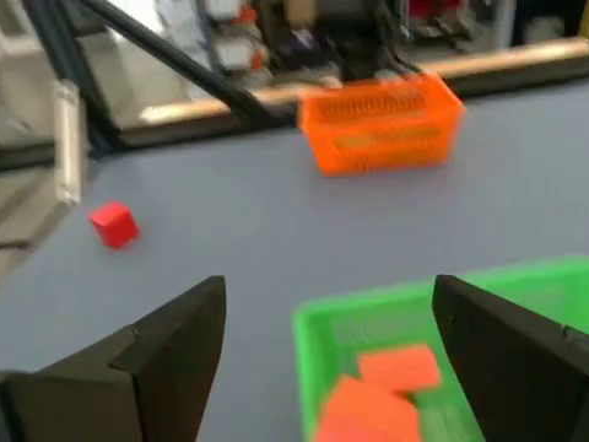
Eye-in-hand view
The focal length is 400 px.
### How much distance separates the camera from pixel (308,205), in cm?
around 37.0 centimetres

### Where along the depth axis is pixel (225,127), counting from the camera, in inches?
around 21.0 inches

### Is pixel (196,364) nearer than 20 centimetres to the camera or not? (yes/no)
yes

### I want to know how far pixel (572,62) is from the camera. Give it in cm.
around 50.7 centimetres

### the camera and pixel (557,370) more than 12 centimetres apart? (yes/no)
no

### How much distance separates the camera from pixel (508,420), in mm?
around 75 millimetres

